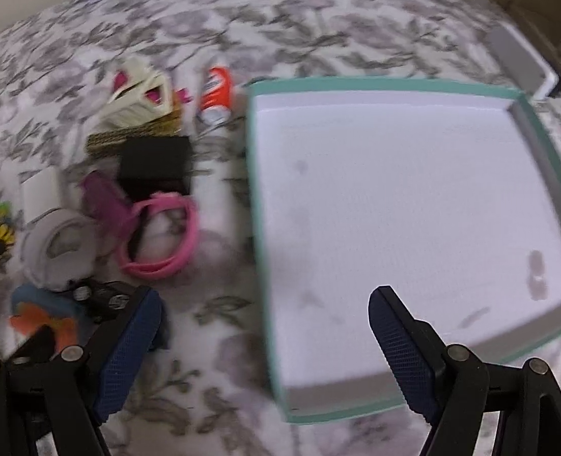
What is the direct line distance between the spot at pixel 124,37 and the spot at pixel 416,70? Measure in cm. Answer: 32.9 cm
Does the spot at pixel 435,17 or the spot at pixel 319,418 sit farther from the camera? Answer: The spot at pixel 435,17
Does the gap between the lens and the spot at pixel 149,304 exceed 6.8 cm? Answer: Yes
